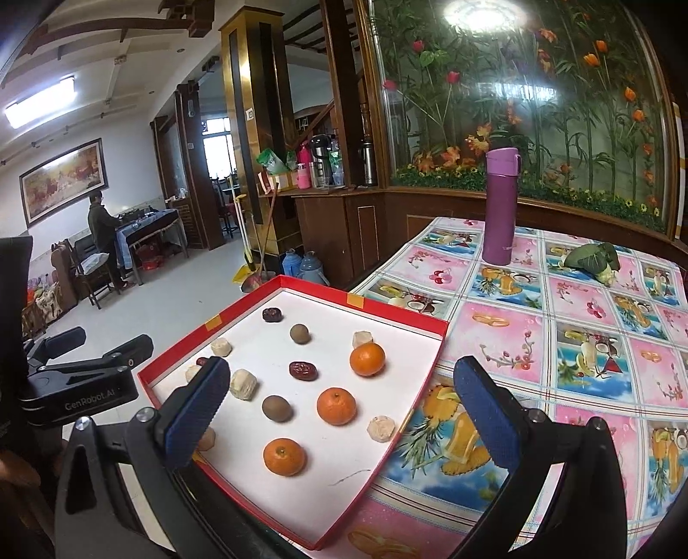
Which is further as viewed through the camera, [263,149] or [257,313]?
[263,149]

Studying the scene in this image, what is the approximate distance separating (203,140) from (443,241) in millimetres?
3662

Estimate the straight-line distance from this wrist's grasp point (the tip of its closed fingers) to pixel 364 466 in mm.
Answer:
117

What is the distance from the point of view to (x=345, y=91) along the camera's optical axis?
134.8 centimetres

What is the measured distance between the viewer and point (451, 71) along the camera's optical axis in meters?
0.95

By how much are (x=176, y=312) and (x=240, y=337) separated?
6.934ft

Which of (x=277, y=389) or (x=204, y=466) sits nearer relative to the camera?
(x=204, y=466)

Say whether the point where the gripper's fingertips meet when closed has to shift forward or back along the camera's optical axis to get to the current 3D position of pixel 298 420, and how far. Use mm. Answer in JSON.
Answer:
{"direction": "forward", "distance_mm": 83}

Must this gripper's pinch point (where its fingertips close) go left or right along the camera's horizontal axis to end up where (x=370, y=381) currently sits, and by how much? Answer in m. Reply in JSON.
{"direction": "right", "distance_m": 0.028}

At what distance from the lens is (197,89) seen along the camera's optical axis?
2.50 metres

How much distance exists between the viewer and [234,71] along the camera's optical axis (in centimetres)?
158.9

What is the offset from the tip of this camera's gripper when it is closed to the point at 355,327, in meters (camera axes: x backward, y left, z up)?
(-0.195, -0.017, -0.018)

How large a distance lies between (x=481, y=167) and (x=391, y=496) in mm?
1438

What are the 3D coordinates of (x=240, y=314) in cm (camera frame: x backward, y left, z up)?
(-34.9, 14.0, -4.3)

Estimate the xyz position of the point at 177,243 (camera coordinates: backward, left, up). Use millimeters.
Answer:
(-3462, 2490, 613)

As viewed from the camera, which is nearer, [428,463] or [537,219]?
[428,463]

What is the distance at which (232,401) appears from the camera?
23.0 centimetres

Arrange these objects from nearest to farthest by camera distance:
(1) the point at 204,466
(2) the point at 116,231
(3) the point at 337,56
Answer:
1. (1) the point at 204,466
2. (3) the point at 337,56
3. (2) the point at 116,231

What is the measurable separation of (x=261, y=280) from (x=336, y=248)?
751 mm

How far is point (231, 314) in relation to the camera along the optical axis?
0.34 metres

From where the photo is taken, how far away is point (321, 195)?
5.063 feet

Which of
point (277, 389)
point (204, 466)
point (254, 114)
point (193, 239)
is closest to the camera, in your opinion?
point (204, 466)

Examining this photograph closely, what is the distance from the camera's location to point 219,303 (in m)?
2.03

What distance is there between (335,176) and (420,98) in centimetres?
75.5

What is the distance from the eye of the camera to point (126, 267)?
2.48 m

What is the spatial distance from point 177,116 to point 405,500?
4.20 metres

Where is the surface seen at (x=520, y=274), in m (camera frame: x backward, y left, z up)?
(-0.404, -0.329, 0.017)
